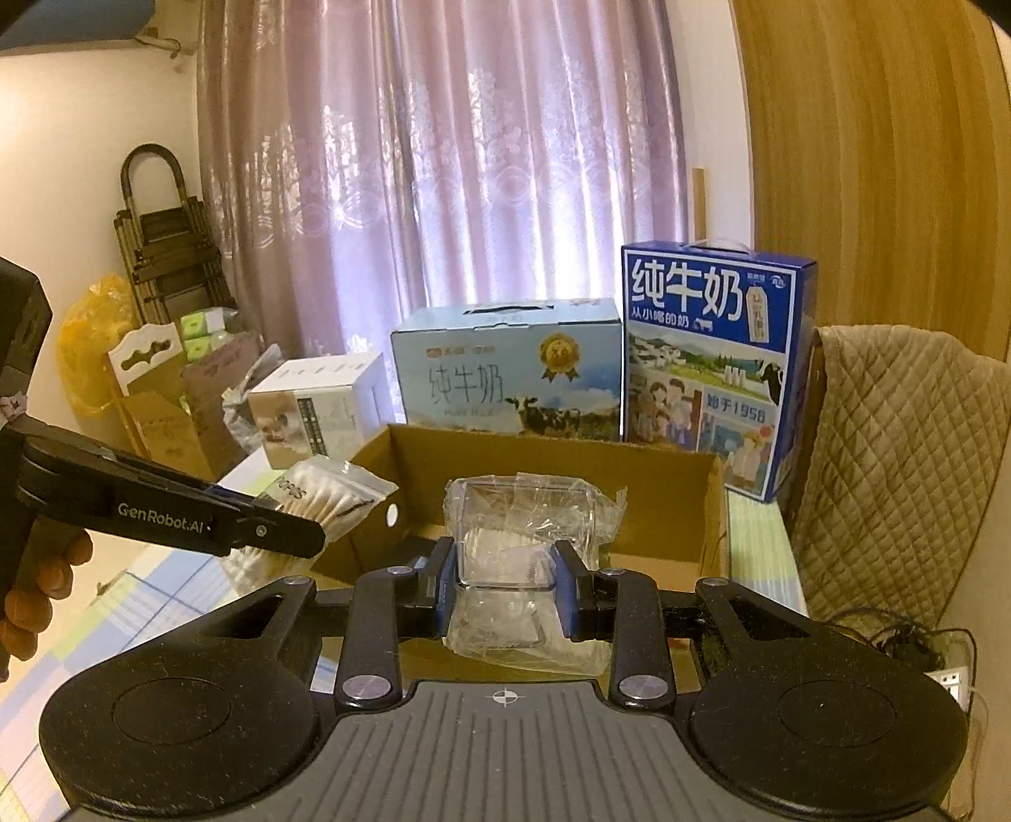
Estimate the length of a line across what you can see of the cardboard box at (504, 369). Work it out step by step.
True size ≈ 27.1 cm
Opposite edges: (397, 369), (622, 369)
Size in pixels = 622 - 397 = 225 px
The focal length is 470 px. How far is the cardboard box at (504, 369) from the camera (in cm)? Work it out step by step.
Distance from the camera = focal length × true size / size in pixels = 470 × 27.1 / 225 = 56.6 cm
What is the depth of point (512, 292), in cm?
147.1
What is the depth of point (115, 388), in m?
1.145
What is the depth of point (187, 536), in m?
0.131
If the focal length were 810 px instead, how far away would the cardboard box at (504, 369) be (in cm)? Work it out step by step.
Distance from the camera = focal length × true size / size in pixels = 810 × 27.1 / 225 = 97.6 cm
